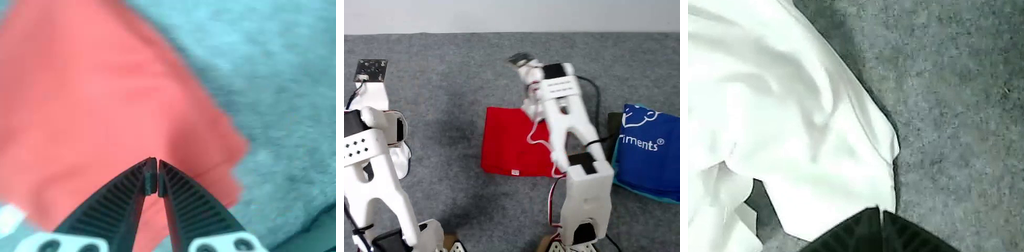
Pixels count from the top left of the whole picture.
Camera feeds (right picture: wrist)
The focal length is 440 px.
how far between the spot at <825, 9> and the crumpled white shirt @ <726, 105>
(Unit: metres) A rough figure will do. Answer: approximately 0.09 m
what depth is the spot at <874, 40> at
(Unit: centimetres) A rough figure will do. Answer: approximately 25 cm
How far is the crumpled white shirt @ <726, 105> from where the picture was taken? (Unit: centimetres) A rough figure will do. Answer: approximately 21 cm
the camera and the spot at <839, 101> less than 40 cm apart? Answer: yes
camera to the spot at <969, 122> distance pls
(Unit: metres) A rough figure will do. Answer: approximately 0.24 m
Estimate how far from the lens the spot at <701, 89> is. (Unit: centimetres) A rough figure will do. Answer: approximately 21 cm
